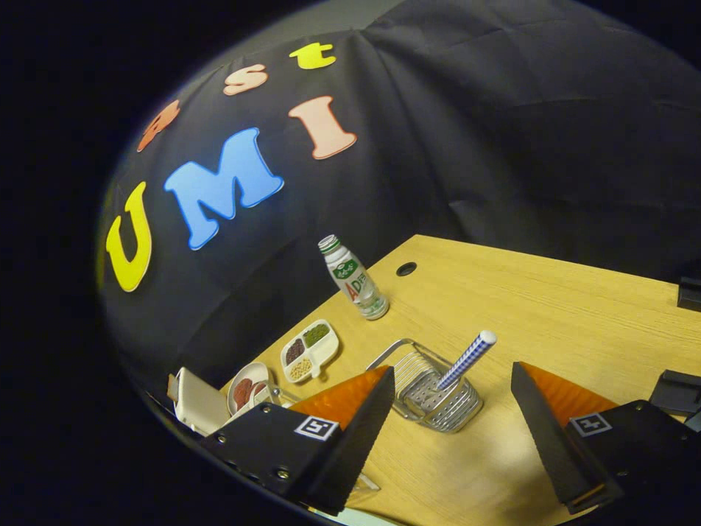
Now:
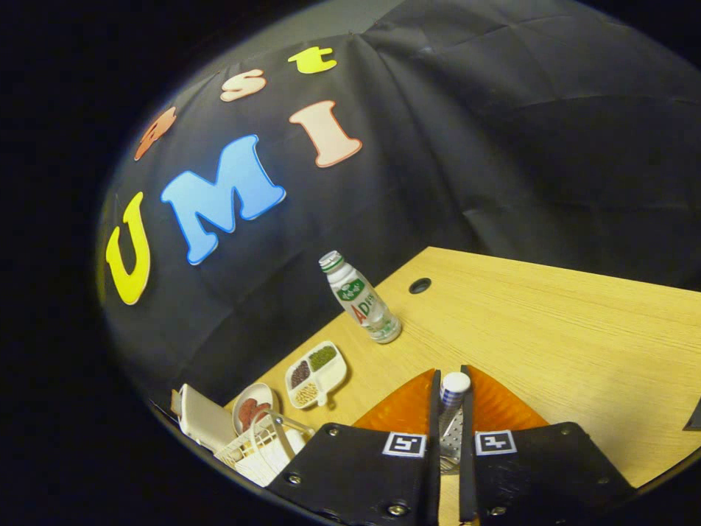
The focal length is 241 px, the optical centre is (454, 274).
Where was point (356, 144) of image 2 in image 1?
[351, 138]
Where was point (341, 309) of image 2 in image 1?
[335, 289]
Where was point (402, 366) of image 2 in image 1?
[388, 338]
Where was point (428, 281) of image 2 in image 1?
[414, 265]
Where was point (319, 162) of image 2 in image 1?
[315, 154]
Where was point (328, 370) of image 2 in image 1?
[321, 345]
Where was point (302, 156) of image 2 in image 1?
[300, 148]
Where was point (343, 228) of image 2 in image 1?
[337, 216]
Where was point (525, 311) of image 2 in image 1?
[497, 291]
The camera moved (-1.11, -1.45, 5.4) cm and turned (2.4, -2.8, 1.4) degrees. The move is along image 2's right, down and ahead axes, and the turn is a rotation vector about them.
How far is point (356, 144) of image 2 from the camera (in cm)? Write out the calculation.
Same point in image 1: (351, 138)
Lens distortion: too large to triangulate
Depth ~ 65.2 cm
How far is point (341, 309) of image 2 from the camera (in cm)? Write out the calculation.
Same point in image 1: (335, 289)
Lens distortion: too large to triangulate
Depth ~ 67.6 cm
